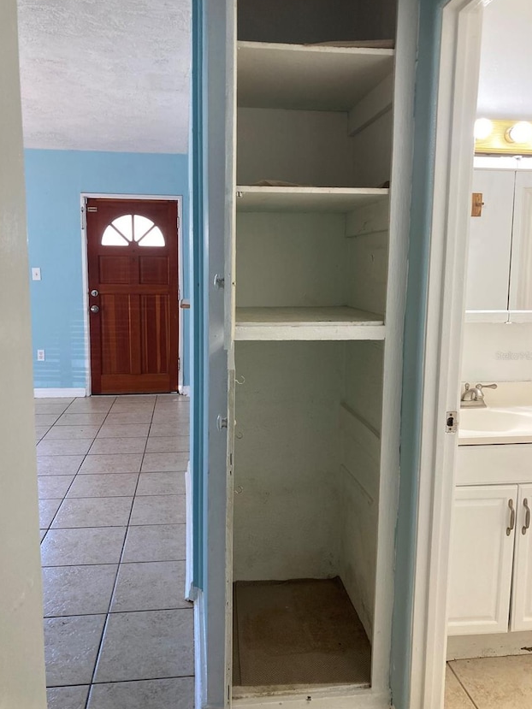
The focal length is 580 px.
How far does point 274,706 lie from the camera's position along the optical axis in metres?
1.71

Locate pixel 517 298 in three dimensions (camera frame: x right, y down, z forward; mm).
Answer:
(1025, -226, 2369)

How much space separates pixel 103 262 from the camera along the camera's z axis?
18.4ft

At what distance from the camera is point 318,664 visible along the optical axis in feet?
6.09

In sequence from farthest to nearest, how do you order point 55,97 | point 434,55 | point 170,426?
point 170,426, point 55,97, point 434,55

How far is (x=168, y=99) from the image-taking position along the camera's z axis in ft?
12.1

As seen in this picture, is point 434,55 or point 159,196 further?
point 159,196

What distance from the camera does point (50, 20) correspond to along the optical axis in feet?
8.41

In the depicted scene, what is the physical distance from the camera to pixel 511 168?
2.32 meters

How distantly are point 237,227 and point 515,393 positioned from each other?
134cm

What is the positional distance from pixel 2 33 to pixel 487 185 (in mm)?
2126

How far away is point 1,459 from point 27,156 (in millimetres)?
5350

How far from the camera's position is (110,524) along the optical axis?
3.01m

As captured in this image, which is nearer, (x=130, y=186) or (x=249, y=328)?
(x=249, y=328)

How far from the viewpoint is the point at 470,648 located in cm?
204

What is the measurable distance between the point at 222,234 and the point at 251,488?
106 cm

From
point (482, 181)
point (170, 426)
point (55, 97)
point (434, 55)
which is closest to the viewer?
point (434, 55)

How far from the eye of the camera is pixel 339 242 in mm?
2124

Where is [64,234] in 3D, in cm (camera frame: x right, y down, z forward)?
(-189, -113, 546)

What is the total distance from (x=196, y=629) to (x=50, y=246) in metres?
4.28

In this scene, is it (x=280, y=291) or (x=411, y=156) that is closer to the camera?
(x=411, y=156)

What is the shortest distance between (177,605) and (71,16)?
8.22 ft

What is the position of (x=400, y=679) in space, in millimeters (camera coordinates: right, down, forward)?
(393, 949, 1697)
